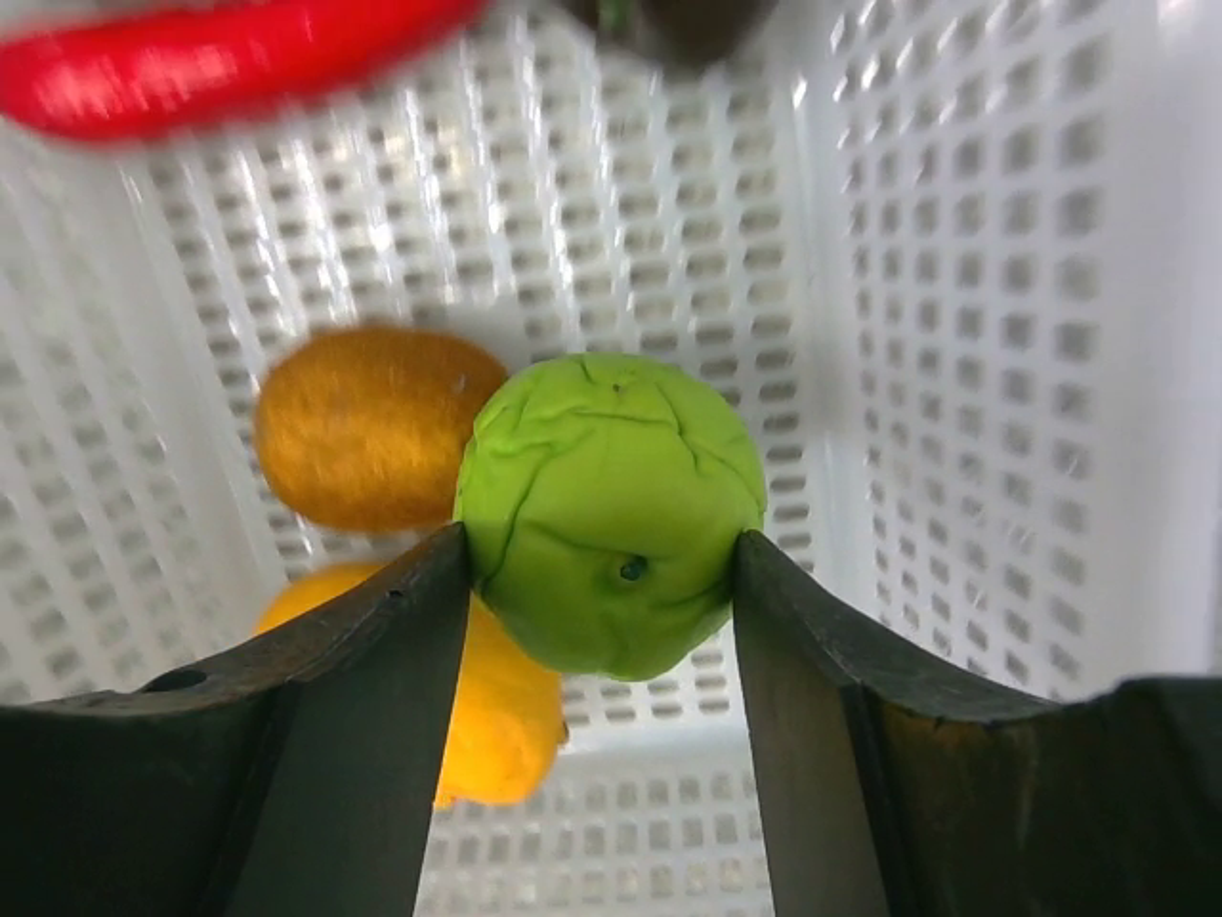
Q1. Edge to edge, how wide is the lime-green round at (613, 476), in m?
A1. It's about 0.054 m across.

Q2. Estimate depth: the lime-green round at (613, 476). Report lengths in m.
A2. 0.133 m.

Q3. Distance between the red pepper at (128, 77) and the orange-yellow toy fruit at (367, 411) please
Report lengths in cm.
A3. They're about 9.1 cm apart.

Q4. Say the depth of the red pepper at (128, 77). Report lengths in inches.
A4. 6.6 in, roughly.

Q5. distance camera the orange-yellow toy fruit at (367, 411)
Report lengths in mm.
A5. Looks like 178 mm.

